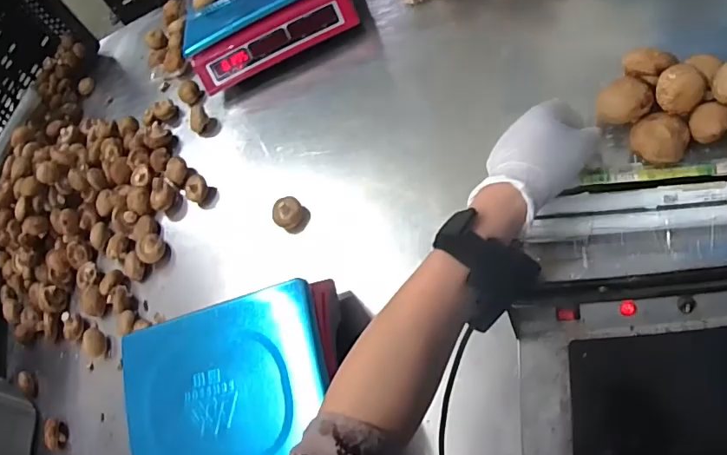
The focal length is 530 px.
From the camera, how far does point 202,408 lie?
21.55 inches

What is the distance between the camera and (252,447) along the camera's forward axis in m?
0.51

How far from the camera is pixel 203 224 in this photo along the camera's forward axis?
809 mm

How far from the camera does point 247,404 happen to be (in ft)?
1.75

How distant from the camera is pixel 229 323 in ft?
1.88

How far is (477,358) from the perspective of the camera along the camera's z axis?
0.56 meters

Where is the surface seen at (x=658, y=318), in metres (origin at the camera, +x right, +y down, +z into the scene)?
(0.249, 0.086, 0.406)

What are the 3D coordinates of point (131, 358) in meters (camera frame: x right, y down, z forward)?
(-0.297, 0.164, 0.605)

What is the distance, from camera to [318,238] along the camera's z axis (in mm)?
715

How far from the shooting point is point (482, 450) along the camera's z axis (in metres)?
0.53

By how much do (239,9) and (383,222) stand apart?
1.407 feet

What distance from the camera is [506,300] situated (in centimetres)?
39.0

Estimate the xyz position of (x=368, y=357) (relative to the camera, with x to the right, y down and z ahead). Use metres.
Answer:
(0.000, 0.079, 0.324)
